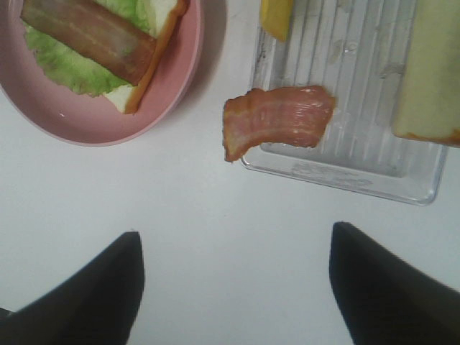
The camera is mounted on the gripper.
<question>Keeping the tray seen at 346,46 where it is, which way must the bread slice seen at 165,12 be moved to reach it, right or left?</question>
<answer>Right.</answer>
<question>How should the gripper move sideways to get away from the plate seen at 77,118: to the left or to the right?</question>
<answer>Right.</answer>
<question>Which vertical image direction should the gripper follow to line up with the bread slice seen at 165,12?</question>
<answer>Up.</answer>
<question>From the plate seen at 77,118, is the bread slice seen at 165,12 down or up in the frame?</question>
<answer>Up.</answer>
<question>On screen, is the tray seen at 346,46 positioned down or up compared with the plate seen at 77,118?</question>
<answer>Up.</answer>
